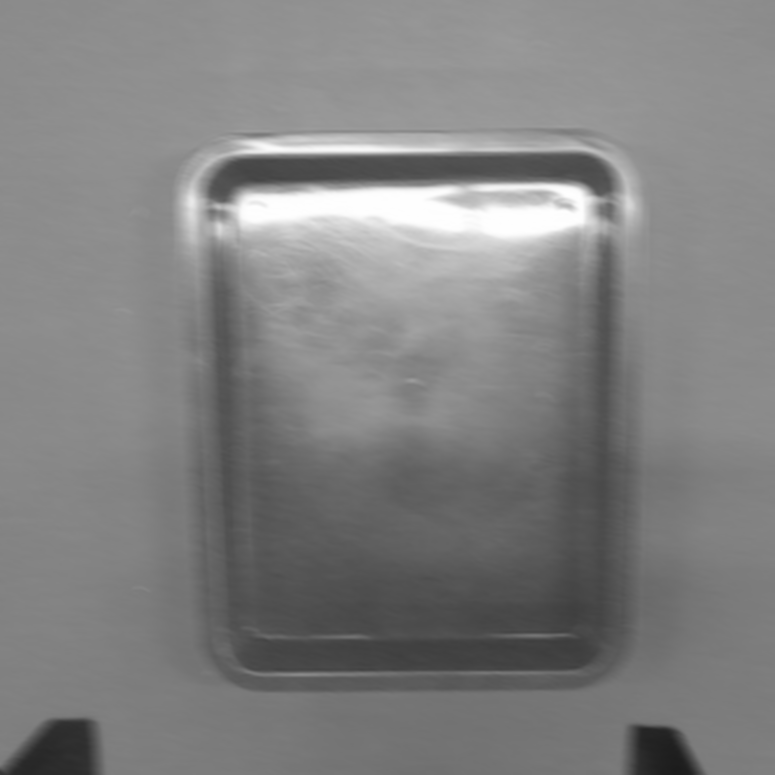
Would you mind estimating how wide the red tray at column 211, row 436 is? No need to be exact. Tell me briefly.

My estimate is 10 in.

